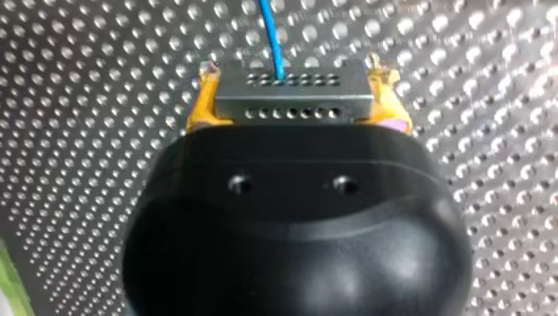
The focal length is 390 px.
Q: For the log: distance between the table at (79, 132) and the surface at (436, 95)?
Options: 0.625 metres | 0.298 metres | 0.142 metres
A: 0.298 metres
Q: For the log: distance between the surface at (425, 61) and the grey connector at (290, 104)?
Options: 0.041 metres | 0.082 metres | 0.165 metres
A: 0.165 metres
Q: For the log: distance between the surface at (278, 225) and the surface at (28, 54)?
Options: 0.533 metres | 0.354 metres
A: 0.354 metres
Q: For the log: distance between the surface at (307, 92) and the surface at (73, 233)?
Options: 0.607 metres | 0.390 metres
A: 0.390 metres
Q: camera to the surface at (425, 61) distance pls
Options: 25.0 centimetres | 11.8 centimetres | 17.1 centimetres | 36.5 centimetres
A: 25.0 centimetres
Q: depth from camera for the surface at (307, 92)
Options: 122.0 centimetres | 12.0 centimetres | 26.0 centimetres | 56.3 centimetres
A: 12.0 centimetres
